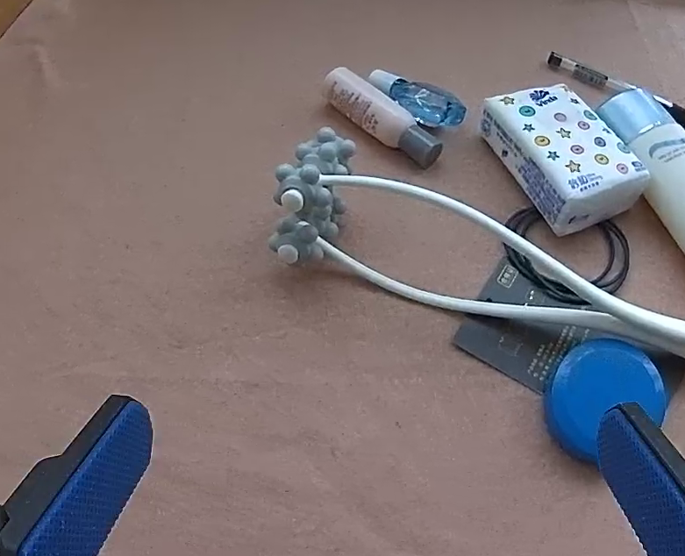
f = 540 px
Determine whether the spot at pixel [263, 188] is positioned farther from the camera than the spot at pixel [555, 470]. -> yes
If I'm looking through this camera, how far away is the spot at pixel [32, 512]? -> around 7.0 centimeters
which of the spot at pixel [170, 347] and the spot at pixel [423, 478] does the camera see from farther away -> the spot at pixel [170, 347]
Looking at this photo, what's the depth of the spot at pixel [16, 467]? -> around 19.0 centimeters
